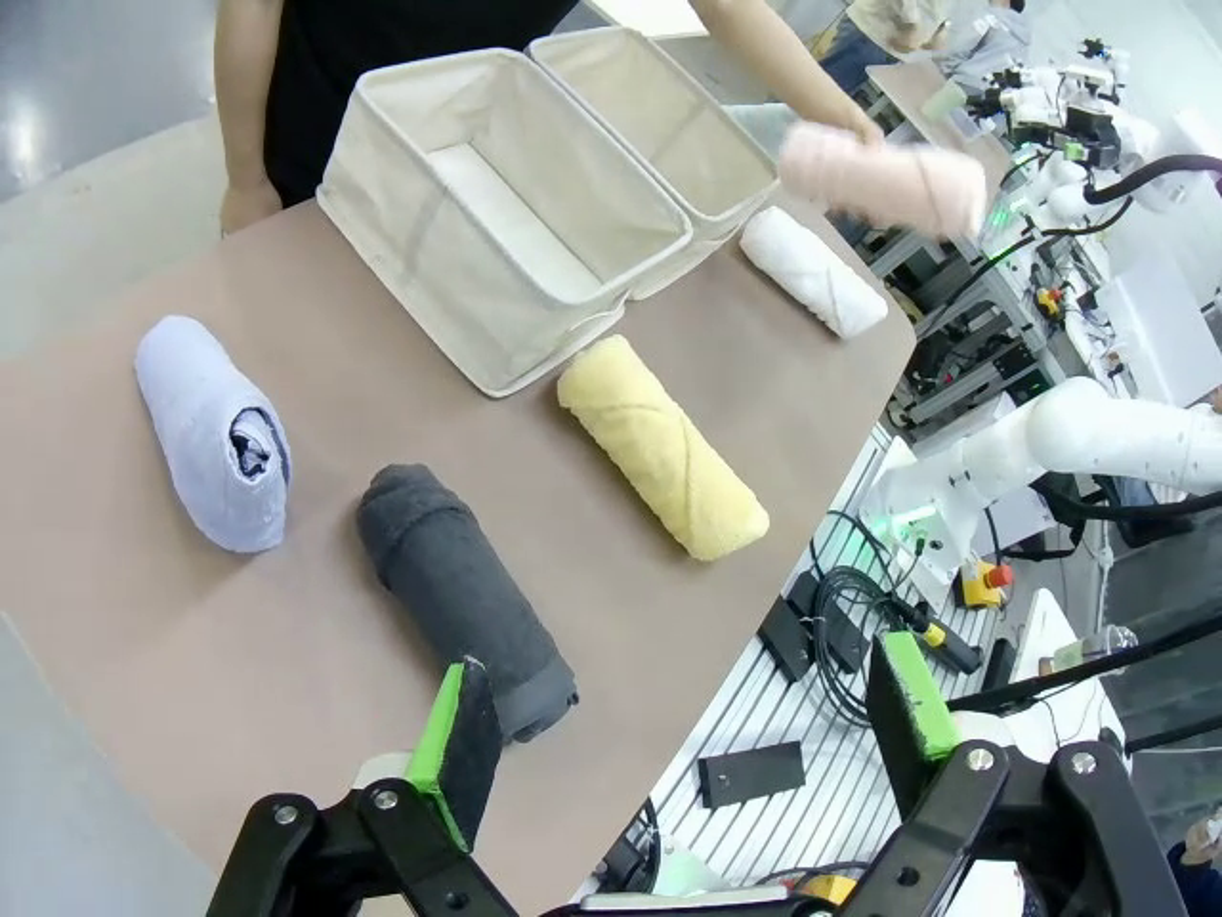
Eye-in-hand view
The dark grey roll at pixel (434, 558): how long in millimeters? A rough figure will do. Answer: About 207 mm
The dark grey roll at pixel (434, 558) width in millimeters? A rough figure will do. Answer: About 71 mm
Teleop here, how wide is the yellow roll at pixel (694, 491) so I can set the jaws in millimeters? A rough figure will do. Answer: About 73 mm
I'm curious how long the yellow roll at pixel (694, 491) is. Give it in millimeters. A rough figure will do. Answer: About 215 mm
